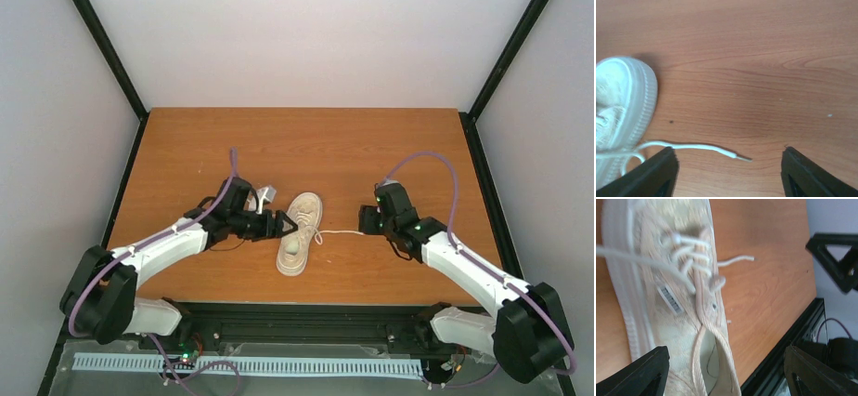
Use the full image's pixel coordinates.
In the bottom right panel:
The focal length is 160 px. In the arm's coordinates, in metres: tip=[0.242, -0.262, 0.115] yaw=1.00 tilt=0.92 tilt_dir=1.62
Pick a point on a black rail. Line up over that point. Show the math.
Black rail: pixel (765, 370)
Going straight down, the gripper lands at: (669, 338)
Error right in the picture ~ 0.230 m
Error up in the picture ~ -0.104 m
Picture right, in the arm's axes = (cos(yaw), sin(yaw)) = (cos(1.00), sin(1.00)) = (0.540, 0.841)
Picture up, in the arm's axes = (-sin(yaw), cos(yaw)) = (-0.841, 0.540)
Move = error right * picture right + error up * picture up = 0.230 * (0.540, 0.841) + (-0.104) * (-0.841, 0.540) = (0.212, 0.137) m
Target = tip + move = (0.242, -0.262) + (0.212, 0.137) = (0.454, -0.125) m
Distance to move = sqrt(0.212**2 + 0.137**2) = 0.252 m
Already lined up (within 0.02 m)? 0.252 >= 0.02, so no
